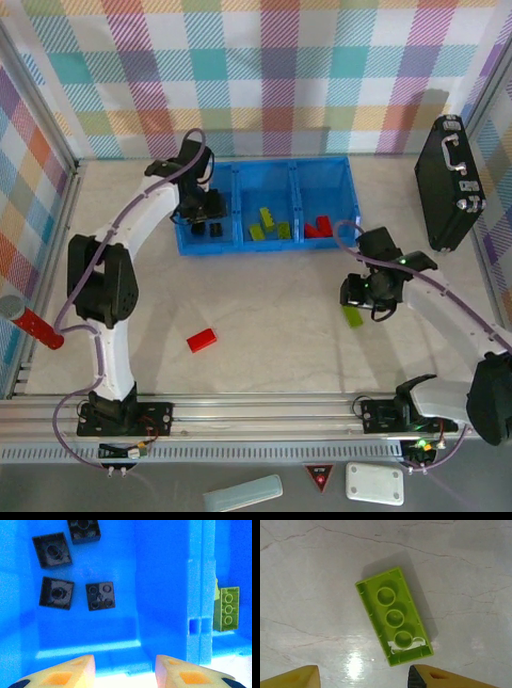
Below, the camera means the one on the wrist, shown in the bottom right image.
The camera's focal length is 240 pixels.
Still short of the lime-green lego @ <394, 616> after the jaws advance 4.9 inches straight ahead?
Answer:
no
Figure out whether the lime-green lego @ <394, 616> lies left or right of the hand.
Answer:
right
